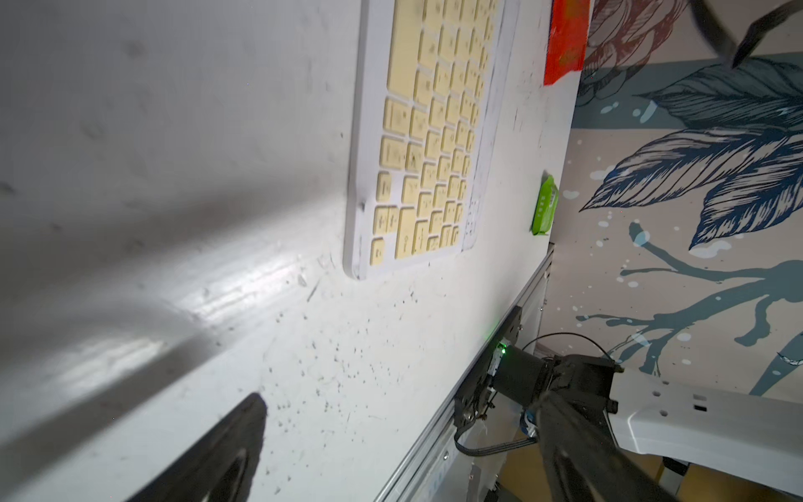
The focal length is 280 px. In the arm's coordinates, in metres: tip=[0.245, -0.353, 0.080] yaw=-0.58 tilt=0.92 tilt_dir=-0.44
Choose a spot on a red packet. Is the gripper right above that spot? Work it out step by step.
Red packet: at (564, 25)
Going straight down, the gripper lands at: (294, 331)
Error right in the image ~ 0.317 m
Error up in the image ~ 0.174 m
Image right, in the arm's axes = (cos(yaw), sin(yaw)) = (cos(-0.58), sin(-0.58)) = (0.836, -0.548)
Image up, in the arm's axes = (-sin(yaw), cos(yaw)) = (0.548, 0.836)
Move = error right * image right + error up * image up = 0.317 * (0.836, -0.548) + 0.174 * (0.548, 0.836) = (0.360, -0.028) m
Target = tip + move = (0.245, -0.353) + (0.360, -0.028) = (0.605, -0.381) m
Length of the move = sqrt(0.360**2 + (-0.028)**2) = 0.361 m
Lined up (within 0.02 m)? 0.361 >= 0.02, so no
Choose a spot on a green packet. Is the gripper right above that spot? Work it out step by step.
Green packet: at (548, 195)
Going straight down, the gripper lands at: (294, 331)
Error right in the image ~ 0.385 m
Error up in the image ~ 0.000 m
Image right, in the arm's axes = (cos(yaw), sin(yaw)) = (cos(-0.58), sin(-0.58)) = (0.836, -0.548)
Image up, in the arm's axes = (-sin(yaw), cos(yaw)) = (0.548, 0.836)
Move = error right * image right + error up * image up = 0.385 * (0.836, -0.548) + 0.000 * (0.548, 0.836) = (0.322, -0.211) m
Target = tip + move = (0.245, -0.353) + (0.322, -0.211) = (0.567, -0.564) m
Length of the move = sqrt(0.322**2 + (-0.211)**2) = 0.385 m
Lined up (within 0.02 m)? 0.385 >= 0.02, so no
